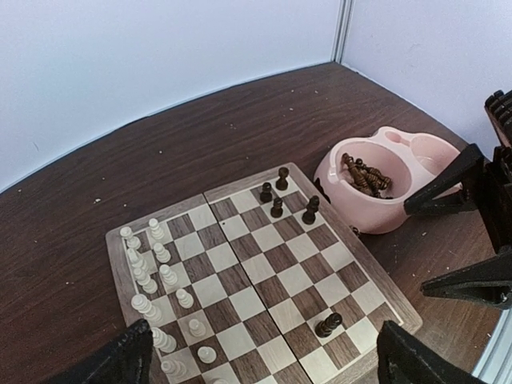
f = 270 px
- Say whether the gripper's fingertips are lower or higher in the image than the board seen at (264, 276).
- lower
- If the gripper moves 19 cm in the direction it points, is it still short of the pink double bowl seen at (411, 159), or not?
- yes
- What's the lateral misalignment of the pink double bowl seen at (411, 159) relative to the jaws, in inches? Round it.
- right 9 in
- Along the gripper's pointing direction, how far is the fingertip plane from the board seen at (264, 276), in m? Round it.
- 0.16 m
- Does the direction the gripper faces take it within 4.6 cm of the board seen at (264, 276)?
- no
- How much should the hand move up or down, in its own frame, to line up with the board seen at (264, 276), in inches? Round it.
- down 4 in
